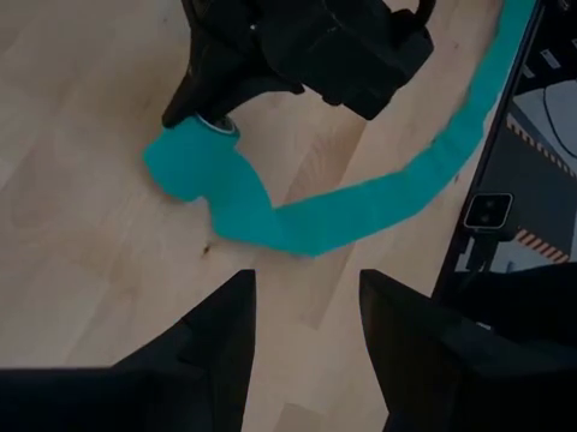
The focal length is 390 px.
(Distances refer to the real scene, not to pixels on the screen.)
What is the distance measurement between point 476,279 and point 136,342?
335 mm

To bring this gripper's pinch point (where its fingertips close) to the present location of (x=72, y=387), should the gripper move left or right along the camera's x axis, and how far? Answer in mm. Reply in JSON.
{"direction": "left", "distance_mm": 25}

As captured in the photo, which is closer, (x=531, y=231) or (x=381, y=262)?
(x=381, y=262)

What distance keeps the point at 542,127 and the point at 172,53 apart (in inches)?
87.02

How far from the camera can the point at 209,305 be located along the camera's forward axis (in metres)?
0.08

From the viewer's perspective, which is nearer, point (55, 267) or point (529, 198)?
point (55, 267)

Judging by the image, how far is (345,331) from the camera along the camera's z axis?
35.2 cm

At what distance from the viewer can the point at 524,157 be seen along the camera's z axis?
6.028 ft

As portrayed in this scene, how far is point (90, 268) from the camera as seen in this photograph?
246 millimetres

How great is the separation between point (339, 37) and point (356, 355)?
287 millimetres

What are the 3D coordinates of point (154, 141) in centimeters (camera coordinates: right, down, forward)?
(-9.3, -5.2, 26.5)

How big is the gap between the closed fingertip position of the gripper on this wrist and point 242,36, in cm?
14.0

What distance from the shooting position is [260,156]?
315 mm

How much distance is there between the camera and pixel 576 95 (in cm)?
220.5

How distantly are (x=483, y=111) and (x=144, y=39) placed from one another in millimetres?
380

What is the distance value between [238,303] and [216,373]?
21 mm

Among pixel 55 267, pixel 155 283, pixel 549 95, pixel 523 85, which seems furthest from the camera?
pixel 549 95

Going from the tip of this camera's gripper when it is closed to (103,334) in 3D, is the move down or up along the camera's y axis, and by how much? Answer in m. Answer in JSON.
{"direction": "down", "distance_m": 0.058}

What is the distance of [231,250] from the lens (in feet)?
0.98

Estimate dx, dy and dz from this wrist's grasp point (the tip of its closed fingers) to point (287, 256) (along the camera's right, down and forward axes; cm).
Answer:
(-0.6, 1.4, 21.5)

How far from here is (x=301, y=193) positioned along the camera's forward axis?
0.33 meters

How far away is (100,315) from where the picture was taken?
9.73 inches

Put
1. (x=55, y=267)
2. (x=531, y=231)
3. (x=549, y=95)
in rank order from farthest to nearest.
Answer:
(x=549, y=95) → (x=531, y=231) → (x=55, y=267)

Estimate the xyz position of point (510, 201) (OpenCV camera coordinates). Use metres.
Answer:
(0.224, -0.015, 0.402)

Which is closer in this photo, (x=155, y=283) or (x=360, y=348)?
(x=155, y=283)

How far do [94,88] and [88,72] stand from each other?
11 millimetres

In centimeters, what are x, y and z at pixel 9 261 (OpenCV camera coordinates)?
(-16.6, 2.7, 22.2)
